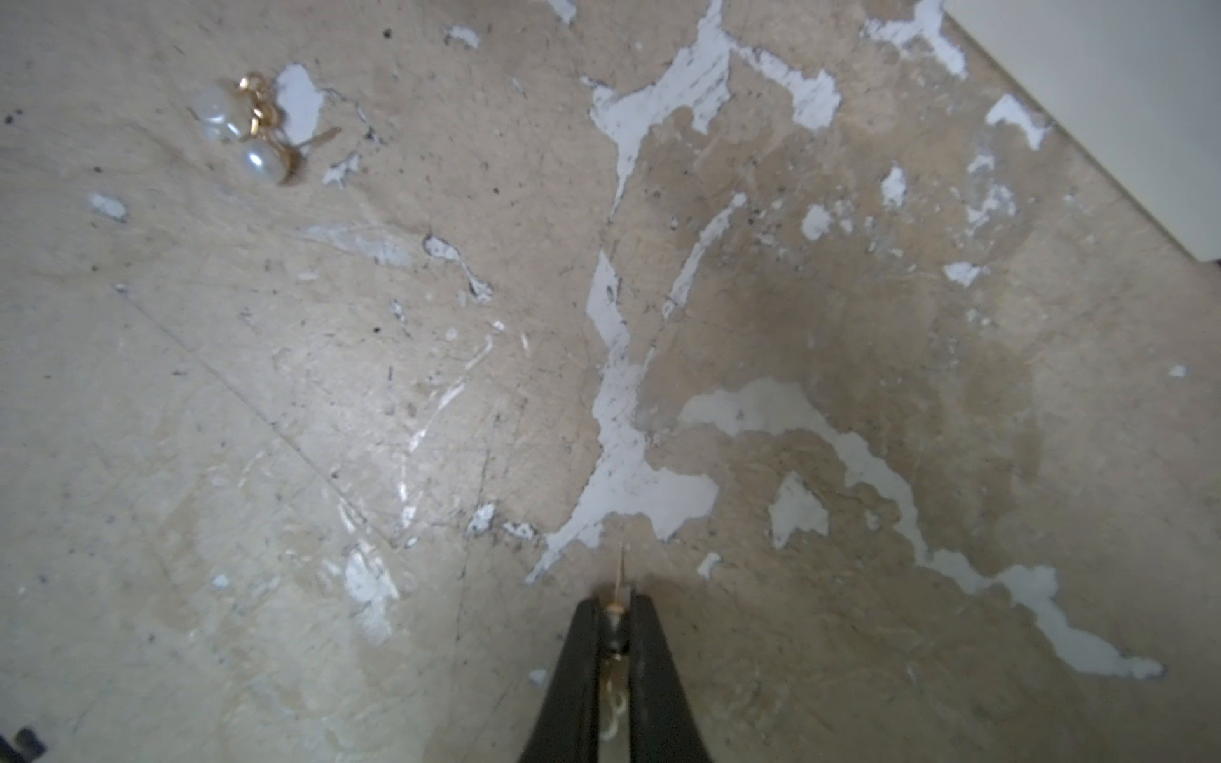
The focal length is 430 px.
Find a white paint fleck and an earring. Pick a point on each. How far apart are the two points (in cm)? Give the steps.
White paint fleck: pixel (1007, 112), depth ≈ 10.7 cm
Earring: pixel (235, 109), depth ≈ 9.0 cm
Gap in the image plane ≈ 17.9 cm
Depth gap = 10.7 - 9.0 = 1.7 cm
Straight-line distance = sqrt(gap in the image plane^2 + depth gap^2) = sqrt(17.9^2 + 1.7^2) = 18.0 cm
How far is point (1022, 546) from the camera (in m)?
0.107
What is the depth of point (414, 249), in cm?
9.5
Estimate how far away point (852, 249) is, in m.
0.104
